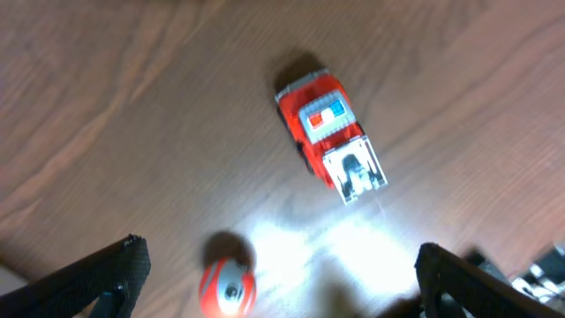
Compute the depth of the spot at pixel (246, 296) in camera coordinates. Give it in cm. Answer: 27.8
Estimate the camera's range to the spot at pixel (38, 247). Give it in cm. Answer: 30.7
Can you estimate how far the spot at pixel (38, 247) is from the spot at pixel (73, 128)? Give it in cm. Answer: 14.0
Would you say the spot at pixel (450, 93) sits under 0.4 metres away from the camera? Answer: Yes.
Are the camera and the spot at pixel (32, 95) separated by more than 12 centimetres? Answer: Yes.
